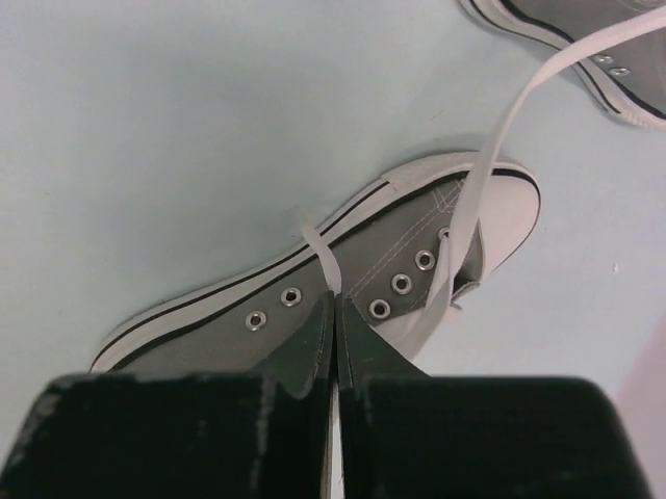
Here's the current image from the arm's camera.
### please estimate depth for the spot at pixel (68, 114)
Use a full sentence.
The distance from the camera to the spot at pixel (68, 114) is 14.8 centimetres.

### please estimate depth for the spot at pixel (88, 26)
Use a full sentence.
The distance from the camera to the spot at pixel (88, 26) is 14.1 centimetres.

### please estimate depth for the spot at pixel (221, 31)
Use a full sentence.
The distance from the camera to the spot at pixel (221, 31) is 16.1 centimetres.

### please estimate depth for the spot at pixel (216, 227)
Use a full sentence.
The distance from the camera to the spot at pixel (216, 227) is 19.0 centimetres.

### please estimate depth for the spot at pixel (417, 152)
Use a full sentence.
The distance from the camera to the spot at pixel (417, 152) is 22.8 centimetres.

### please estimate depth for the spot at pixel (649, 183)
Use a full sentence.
The distance from the camera to the spot at pixel (649, 183) is 36.0 centimetres.

